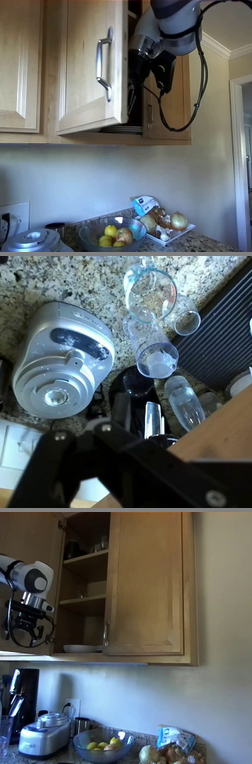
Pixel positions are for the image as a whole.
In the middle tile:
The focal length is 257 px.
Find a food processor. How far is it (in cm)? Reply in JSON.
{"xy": [63, 360], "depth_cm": 55.8}
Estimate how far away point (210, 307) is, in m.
0.72
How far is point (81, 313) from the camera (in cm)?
59.5
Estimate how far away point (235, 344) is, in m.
0.83
